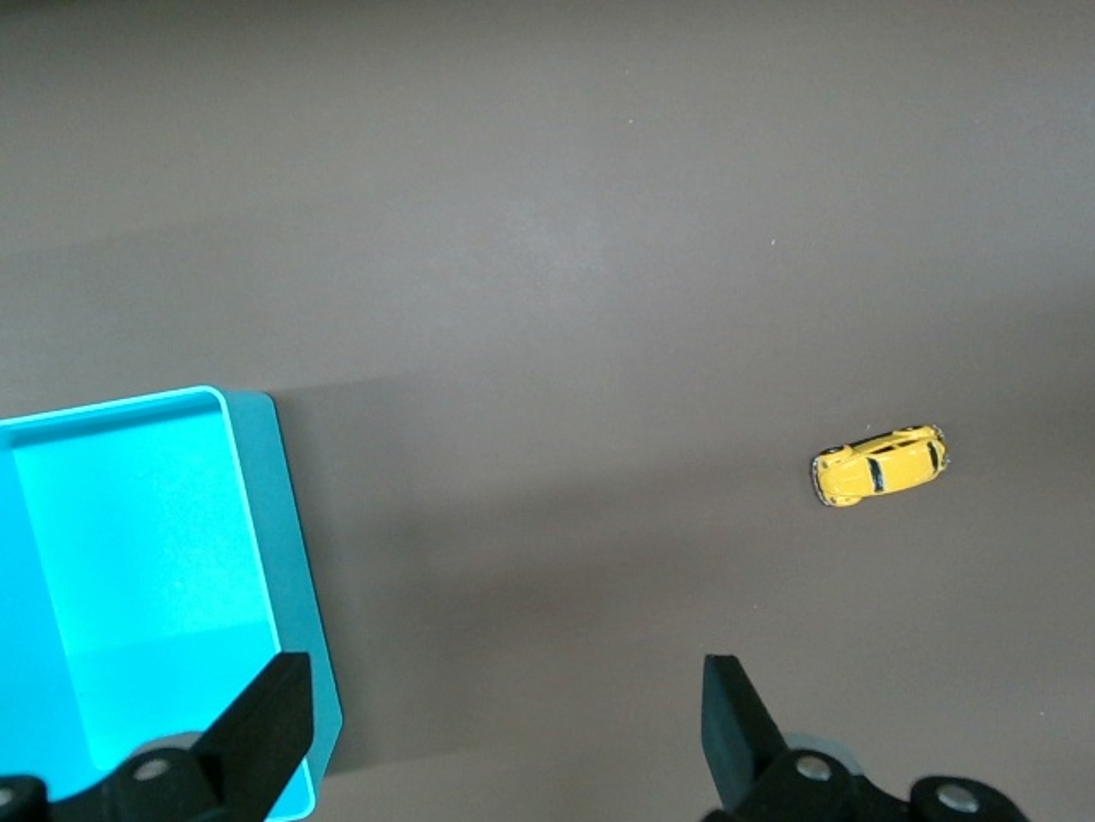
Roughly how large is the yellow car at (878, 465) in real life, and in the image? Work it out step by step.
Actual size ≈ 11.0 cm
Opposite edges: (815, 483), (947, 447)
Size in the image = √((947 - 815)² + (483 - 447)²) = 137 px
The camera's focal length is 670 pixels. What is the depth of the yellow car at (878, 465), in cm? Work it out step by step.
Distance = focal length × actual size / size in the image = 670 × 11.0 / 137 = 53.8 cm
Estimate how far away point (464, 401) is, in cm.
54.8
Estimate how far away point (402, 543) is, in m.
0.56
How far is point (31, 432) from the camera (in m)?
0.52
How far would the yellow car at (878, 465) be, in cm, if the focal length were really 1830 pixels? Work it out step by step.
Distance = focal length × actual size / size in the image = 1830 × 11.0 / 137 = 146.9 cm
